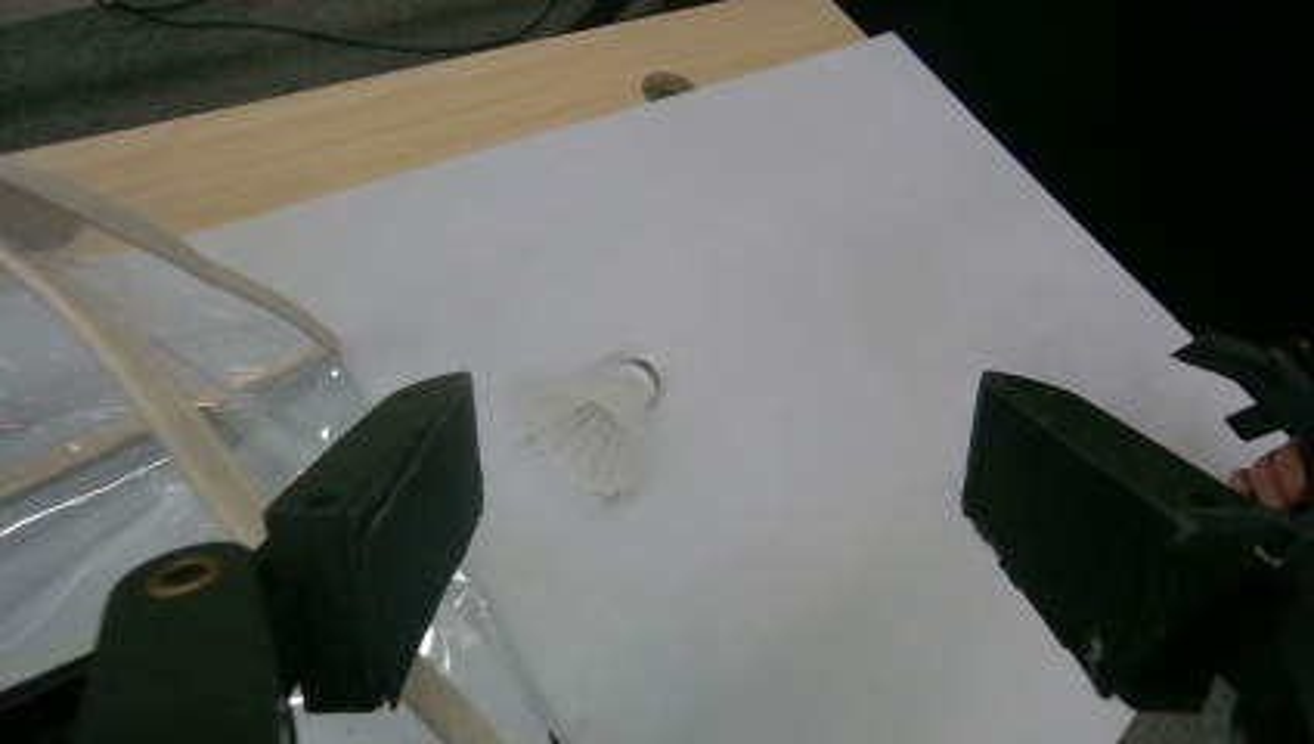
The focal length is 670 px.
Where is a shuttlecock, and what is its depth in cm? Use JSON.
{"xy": [599, 426], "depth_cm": 36.7}
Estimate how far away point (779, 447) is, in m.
0.392
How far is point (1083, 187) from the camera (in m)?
0.644
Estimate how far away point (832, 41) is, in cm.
63.2
